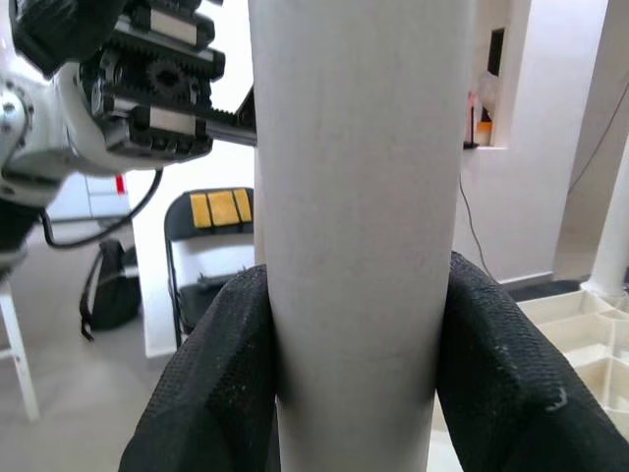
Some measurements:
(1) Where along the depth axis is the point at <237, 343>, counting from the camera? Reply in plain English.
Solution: The distance from the camera to the point at <237, 343> comes out to 65 millimetres.
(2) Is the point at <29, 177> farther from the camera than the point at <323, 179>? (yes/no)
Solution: yes
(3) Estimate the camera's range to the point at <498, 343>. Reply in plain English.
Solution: The point at <498, 343> appears at a camera distance of 62 millimetres.
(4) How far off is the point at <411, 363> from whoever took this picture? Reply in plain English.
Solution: From the lens, the point at <411, 363> is about 71 millimetres away.
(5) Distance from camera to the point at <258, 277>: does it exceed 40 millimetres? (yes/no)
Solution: yes
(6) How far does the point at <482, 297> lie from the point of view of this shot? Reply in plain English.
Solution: Looking through the camera, the point at <482, 297> is about 72 millimetres away.
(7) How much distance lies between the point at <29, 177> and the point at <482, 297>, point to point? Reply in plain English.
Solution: A string stretched from the point at <29, 177> to the point at <482, 297> would measure 256 millimetres.
